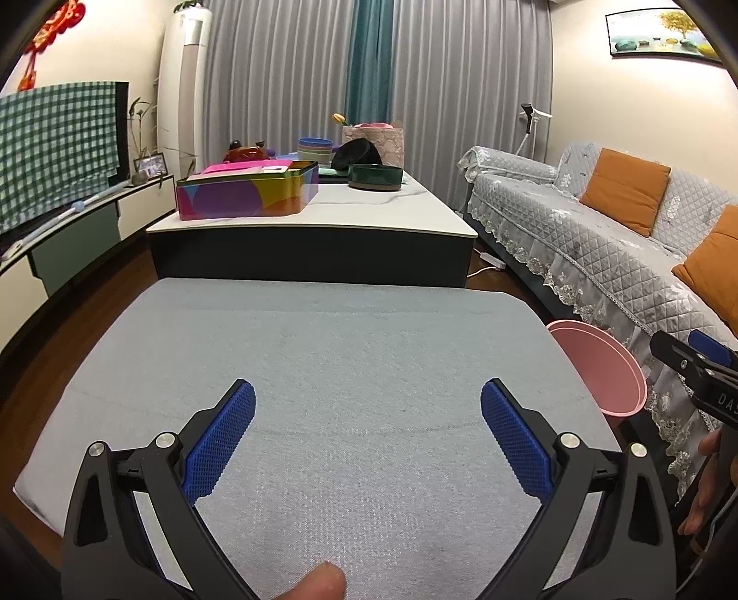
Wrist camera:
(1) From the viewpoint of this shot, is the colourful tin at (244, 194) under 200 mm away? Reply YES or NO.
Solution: NO
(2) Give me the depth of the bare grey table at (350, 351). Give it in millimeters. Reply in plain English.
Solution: From the viewpoint of this photo, the bare grey table at (350, 351) is 331 mm away.
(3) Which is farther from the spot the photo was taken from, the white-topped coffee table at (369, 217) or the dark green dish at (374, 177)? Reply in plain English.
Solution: Comparing the dark green dish at (374, 177) and the white-topped coffee table at (369, 217), the more distant object is the dark green dish.
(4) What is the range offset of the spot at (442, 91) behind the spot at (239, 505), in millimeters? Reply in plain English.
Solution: Seen from the camera, the spot at (442, 91) lies further off than the spot at (239, 505) by about 1546 mm.
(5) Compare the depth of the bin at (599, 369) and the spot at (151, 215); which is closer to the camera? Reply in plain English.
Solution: The nearer to the camera, of the bin at (599, 369) and the spot at (151, 215), is the bin at (599, 369).
